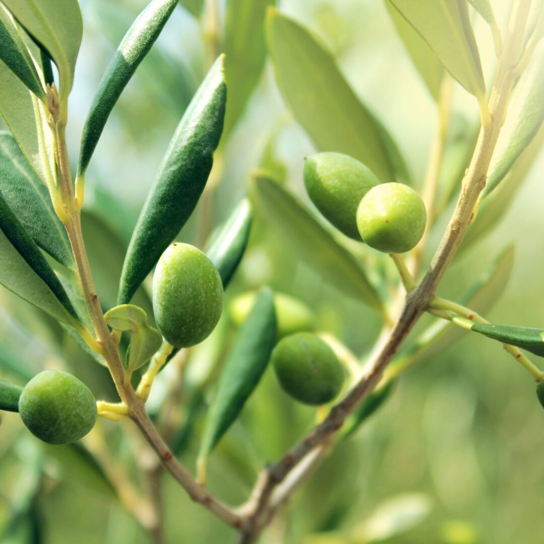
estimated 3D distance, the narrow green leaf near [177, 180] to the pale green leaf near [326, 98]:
0.068 m
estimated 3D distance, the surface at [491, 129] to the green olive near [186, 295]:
0.062 m
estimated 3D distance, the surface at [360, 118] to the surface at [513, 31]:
0.070 m
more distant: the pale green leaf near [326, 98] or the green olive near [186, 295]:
The pale green leaf
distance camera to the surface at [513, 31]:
0.170 m
